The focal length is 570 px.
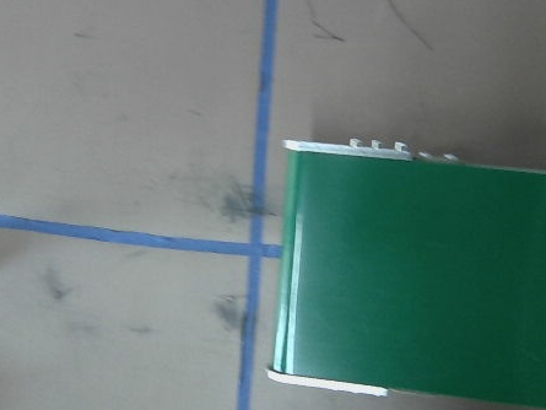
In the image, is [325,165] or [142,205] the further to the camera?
[142,205]

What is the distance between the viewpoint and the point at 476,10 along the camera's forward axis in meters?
0.413

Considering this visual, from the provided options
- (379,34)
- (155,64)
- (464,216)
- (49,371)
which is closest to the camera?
(464,216)

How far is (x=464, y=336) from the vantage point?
14.30 inches

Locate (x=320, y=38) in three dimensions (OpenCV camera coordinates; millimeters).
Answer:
(36, -125, 432)

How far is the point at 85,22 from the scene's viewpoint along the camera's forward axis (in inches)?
18.07

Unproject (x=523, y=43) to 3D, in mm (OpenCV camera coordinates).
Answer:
(181, -117, 409)

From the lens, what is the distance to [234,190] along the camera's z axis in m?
0.449

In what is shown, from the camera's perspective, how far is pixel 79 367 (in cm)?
48.0

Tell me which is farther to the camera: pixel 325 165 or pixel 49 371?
pixel 49 371

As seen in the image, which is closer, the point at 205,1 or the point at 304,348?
the point at 304,348

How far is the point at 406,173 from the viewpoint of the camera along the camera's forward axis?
36.2 centimetres

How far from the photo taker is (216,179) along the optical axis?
451 millimetres

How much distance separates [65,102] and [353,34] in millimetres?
234

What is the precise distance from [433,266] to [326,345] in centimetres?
8.8

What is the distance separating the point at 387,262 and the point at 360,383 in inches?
3.28

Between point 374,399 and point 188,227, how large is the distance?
20.2 cm

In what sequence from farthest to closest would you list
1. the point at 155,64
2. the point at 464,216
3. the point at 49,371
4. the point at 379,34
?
the point at 49,371 > the point at 155,64 > the point at 379,34 > the point at 464,216

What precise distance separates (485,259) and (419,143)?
10.8 centimetres

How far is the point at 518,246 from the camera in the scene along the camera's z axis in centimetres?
35.6

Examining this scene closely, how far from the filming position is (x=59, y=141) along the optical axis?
0.469 m

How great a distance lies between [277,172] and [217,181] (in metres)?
0.048

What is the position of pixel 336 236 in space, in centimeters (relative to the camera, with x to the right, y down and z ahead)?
(4.2, 2.1, 37.1)
